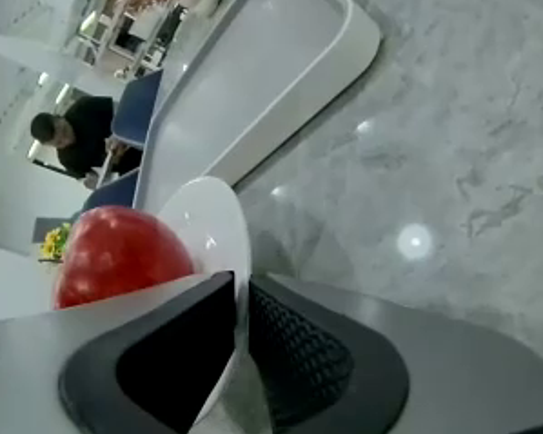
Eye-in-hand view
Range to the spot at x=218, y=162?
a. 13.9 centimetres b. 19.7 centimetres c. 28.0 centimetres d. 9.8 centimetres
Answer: b
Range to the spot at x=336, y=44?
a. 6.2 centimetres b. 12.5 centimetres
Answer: b
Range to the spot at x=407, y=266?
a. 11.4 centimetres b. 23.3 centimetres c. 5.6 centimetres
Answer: a
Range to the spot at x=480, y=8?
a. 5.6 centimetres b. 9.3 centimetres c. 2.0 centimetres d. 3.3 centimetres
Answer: b
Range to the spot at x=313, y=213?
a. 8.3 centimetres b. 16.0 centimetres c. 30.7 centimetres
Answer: b
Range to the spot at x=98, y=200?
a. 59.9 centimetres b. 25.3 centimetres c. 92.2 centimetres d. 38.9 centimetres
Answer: a
